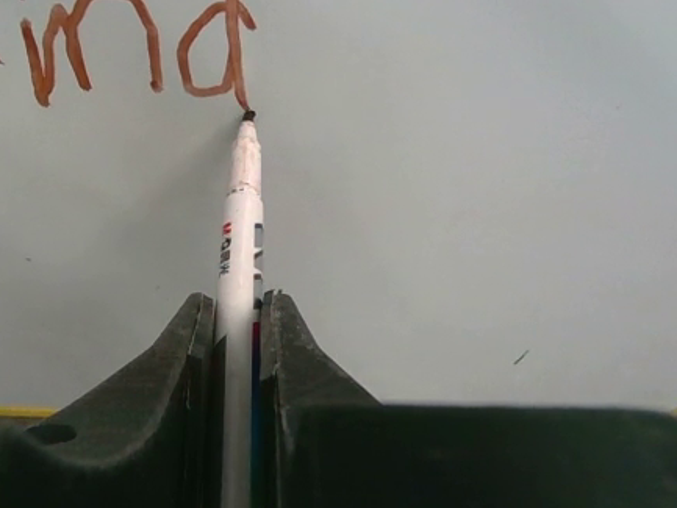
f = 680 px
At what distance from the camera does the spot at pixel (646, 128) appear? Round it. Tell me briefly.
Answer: In camera coordinates, the spot at pixel (646, 128) has a depth of 21 cm.
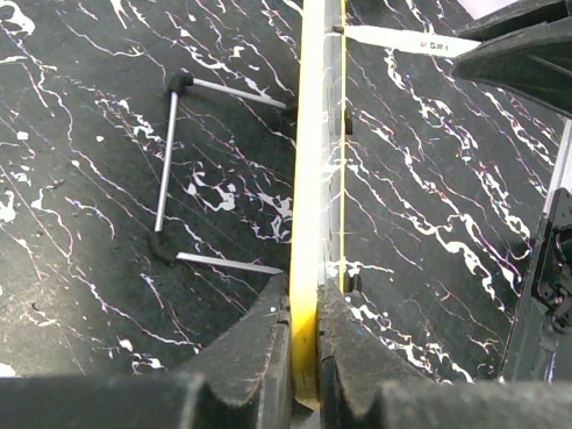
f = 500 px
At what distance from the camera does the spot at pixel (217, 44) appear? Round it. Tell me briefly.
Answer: In camera coordinates, the spot at pixel (217, 44) has a depth of 45 cm.
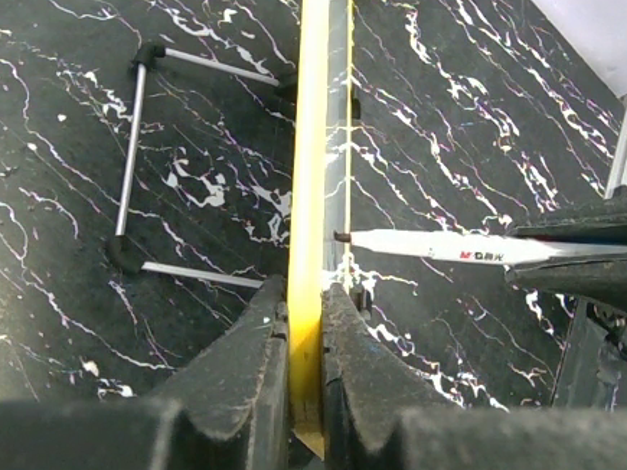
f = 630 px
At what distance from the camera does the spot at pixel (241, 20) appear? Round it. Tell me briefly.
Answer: In camera coordinates, the spot at pixel (241, 20) has a depth of 47 cm.
